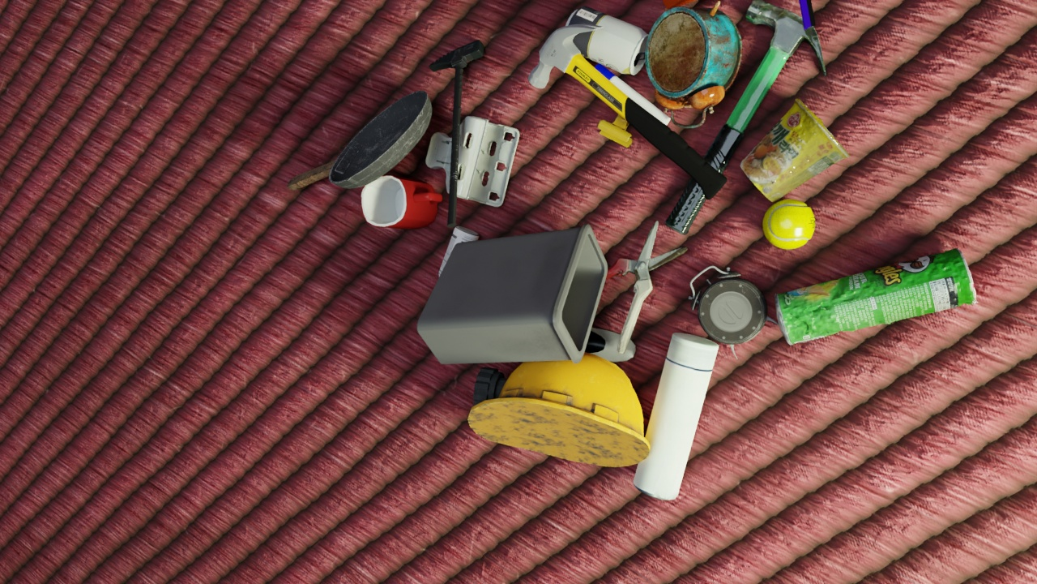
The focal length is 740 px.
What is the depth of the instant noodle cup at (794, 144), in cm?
96.0
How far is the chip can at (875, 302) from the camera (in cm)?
94.0
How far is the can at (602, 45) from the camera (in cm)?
105.5
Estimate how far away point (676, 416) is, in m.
1.012
